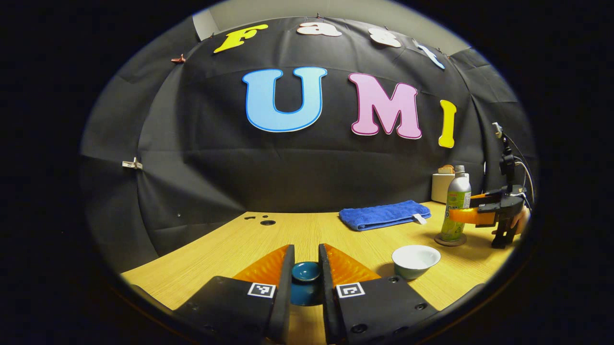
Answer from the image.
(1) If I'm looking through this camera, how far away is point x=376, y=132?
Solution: 21.5 in.
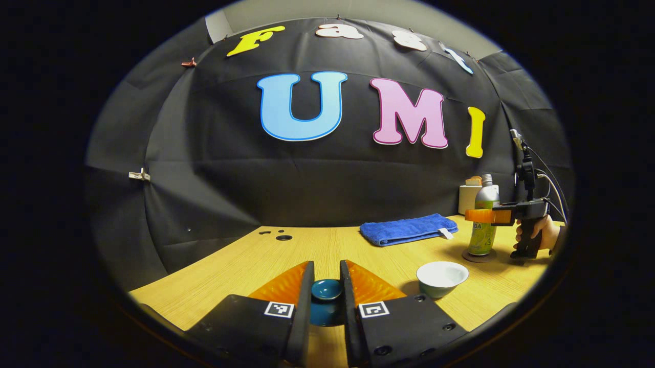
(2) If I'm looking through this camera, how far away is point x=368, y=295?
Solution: 2.9 in.
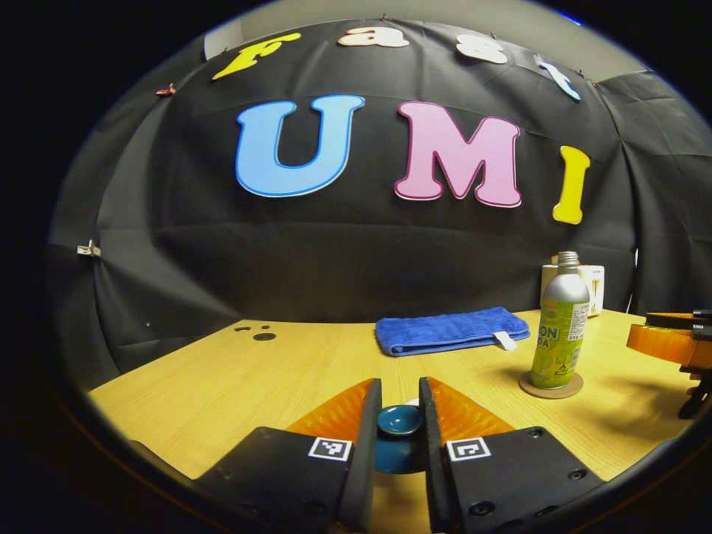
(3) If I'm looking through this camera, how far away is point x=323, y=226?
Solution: 21.9 in.
